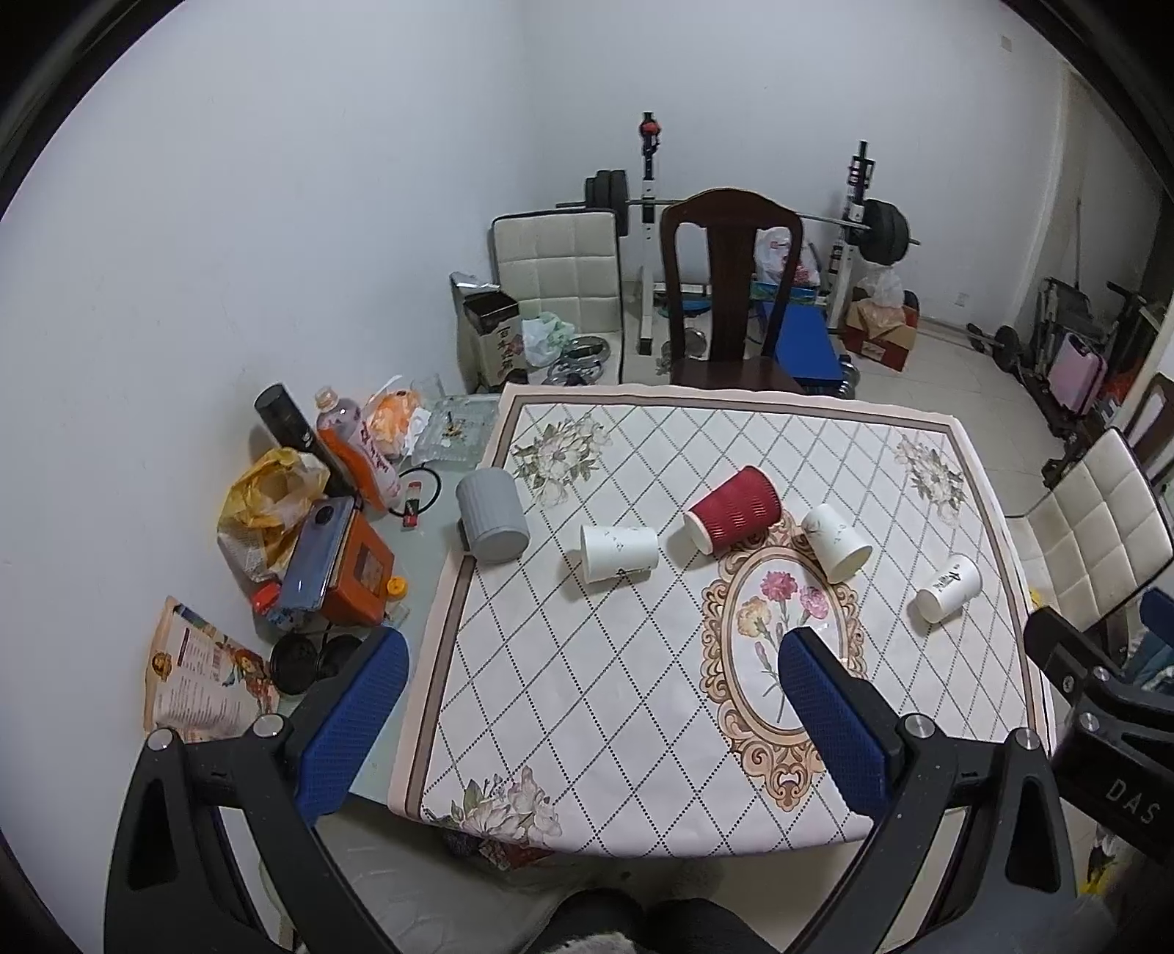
After an up-down flip of the picture, where would the bottle near (360, 448) sit relative to the white cup near (618, 553): right or left?
left
If the robot kept only the right half of the image, would the part of the yellow bag near (268, 496) still be visible?
no
Which side of the image centre has room free of the yellow bag near (268, 496), left or right?
right
